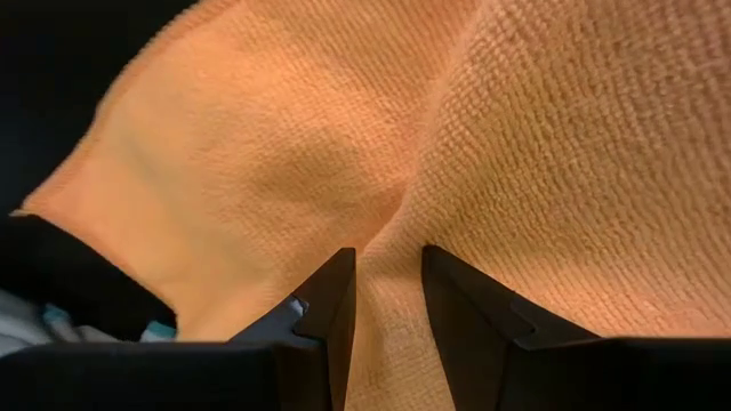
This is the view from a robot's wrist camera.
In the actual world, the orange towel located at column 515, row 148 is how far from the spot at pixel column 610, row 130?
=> 0.022 m.
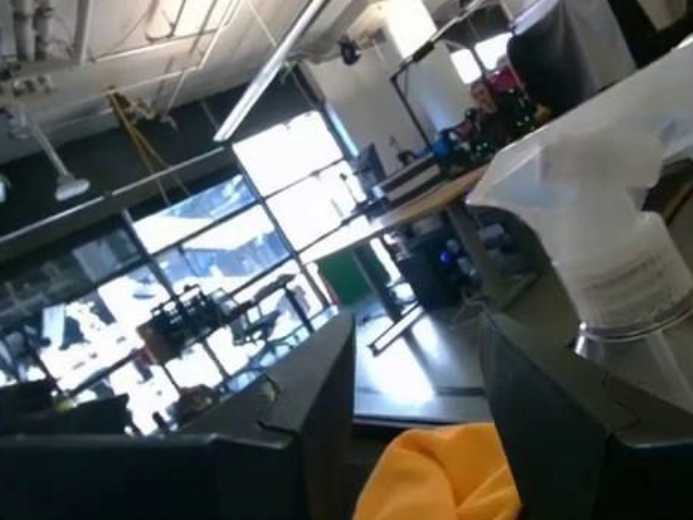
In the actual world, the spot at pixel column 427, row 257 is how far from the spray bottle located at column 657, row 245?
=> 3.883 m.
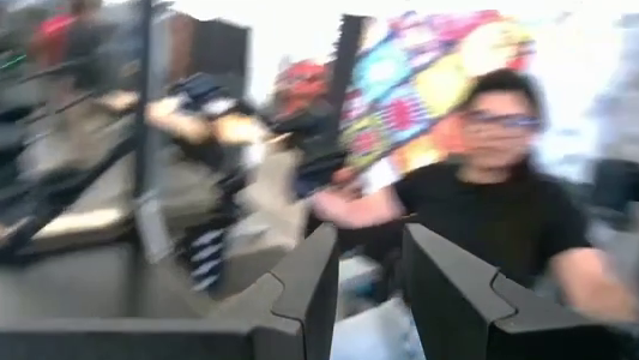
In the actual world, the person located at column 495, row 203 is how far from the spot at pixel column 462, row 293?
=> 0.885 m.
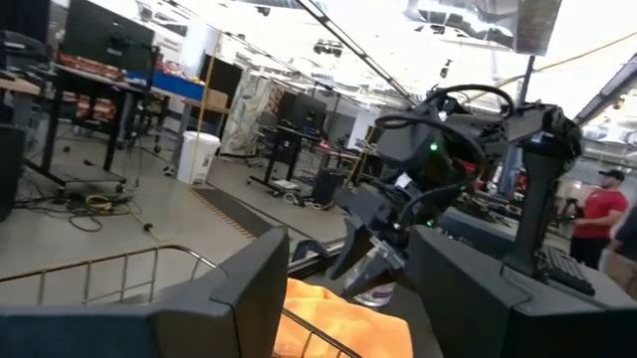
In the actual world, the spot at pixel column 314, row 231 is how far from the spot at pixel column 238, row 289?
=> 3.533 m.
